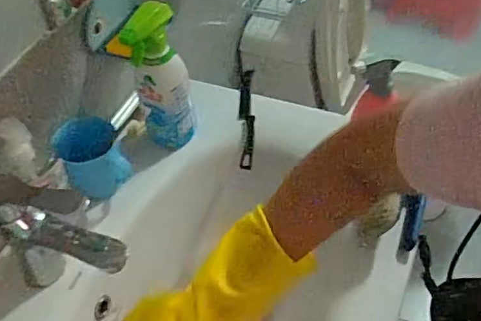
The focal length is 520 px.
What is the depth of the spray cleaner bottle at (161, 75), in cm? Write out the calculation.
Edges: (142, 3), (178, 149)
Actual size ≈ 21.4 cm
Apparent size = √((178 - 142)² + (149 - 3)²) = 150 px
Distance from the camera = focal length · actual size / apparent size = 520 · 21.4 / 150 = 74.2 cm
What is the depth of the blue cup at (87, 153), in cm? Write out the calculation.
Edges: (70, 120), (111, 197)
Actual size ≈ 12.1 cm
Apparent size = √((111 - 70)² + (197 - 120)²) = 87 px
Distance from the camera = focal length · actual size / apparent size = 520 · 12.1 / 87 = 72.3 cm
